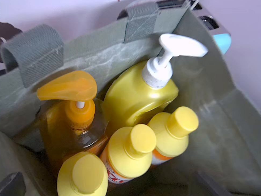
Q: Can you tell me the distance from the gripper's fingers to the orange pump bottle at <68, 128>? Don't use digits.
A: one hundred thirty-one millimetres
Q: Camera distance of the big yellow pump bottle at <138, 95>? Don't use digits.
A: two hundred forty-six millimetres
Q: From the wrist camera, does the big yellow pump bottle at <138, 95> show up left or right of the gripper?
A: right
